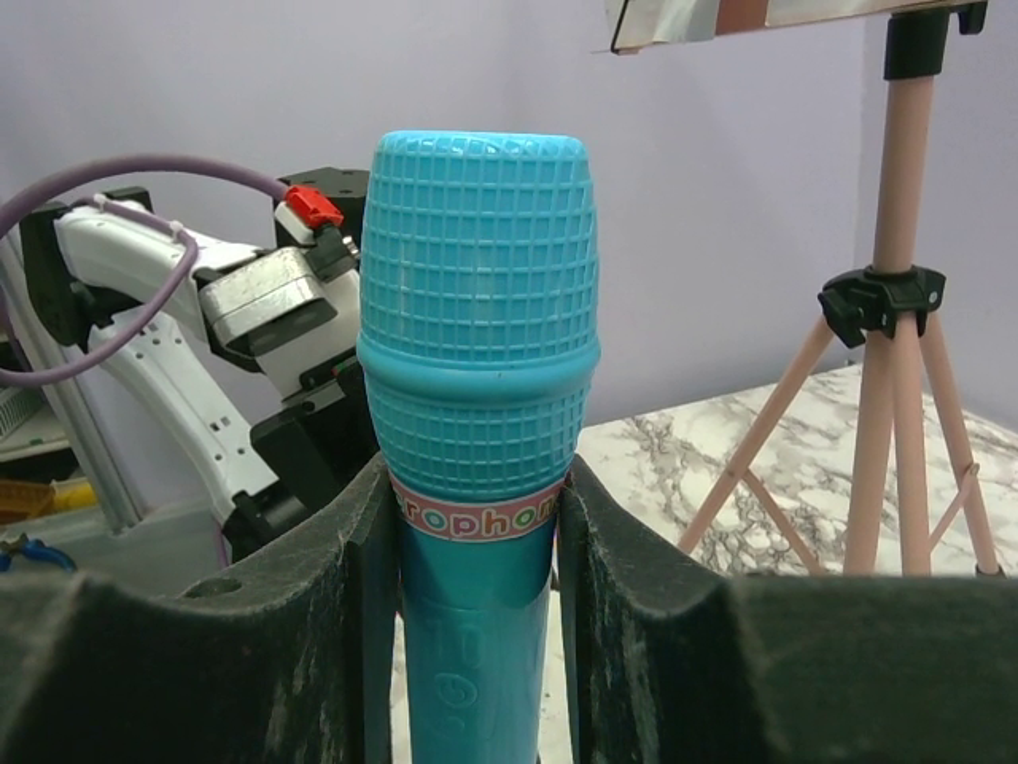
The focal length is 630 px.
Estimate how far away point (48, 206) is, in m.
0.463
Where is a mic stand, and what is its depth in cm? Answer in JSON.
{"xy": [882, 306], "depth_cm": 32.9}
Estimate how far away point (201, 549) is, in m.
0.765
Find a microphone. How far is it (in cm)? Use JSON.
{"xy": [479, 350], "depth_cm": 9.6}
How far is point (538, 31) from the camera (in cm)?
70.1
